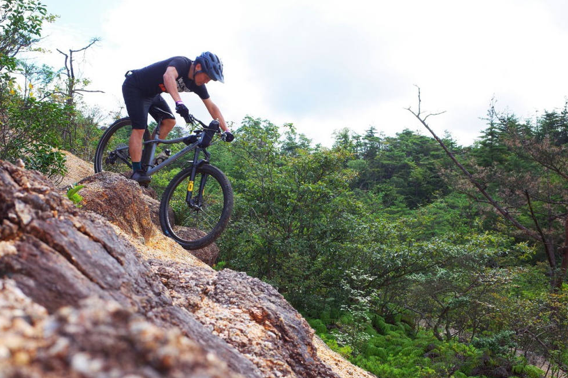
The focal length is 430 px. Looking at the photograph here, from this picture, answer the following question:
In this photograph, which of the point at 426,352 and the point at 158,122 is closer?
the point at 158,122

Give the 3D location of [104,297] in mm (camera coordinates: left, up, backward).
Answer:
(499, -303, -1210)

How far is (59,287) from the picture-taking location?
1.11 meters

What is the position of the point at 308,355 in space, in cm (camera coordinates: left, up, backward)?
(-13, -90, -234)

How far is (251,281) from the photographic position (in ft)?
9.63

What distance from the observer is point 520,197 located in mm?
14408

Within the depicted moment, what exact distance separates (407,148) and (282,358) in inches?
1603

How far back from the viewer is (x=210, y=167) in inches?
178

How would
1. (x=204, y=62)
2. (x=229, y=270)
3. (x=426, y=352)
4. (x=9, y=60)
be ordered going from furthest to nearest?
(x=426, y=352) > (x=9, y=60) > (x=204, y=62) > (x=229, y=270)

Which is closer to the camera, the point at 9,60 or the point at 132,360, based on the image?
the point at 132,360

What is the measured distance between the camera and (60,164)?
579 centimetres

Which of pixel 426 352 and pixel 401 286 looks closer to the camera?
pixel 426 352

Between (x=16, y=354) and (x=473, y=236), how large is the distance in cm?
1227

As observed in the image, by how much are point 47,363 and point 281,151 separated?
1007 centimetres

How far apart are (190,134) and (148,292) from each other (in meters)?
3.37

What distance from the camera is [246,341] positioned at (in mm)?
2153

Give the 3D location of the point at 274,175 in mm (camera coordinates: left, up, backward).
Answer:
(237, 320, -10471)

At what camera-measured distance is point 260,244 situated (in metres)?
9.78

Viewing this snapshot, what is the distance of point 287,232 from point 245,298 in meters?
7.50

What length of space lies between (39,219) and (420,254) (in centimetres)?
1036

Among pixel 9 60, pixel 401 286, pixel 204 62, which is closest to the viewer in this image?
pixel 204 62

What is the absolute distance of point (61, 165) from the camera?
19.0 ft

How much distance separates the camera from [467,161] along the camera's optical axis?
21673mm
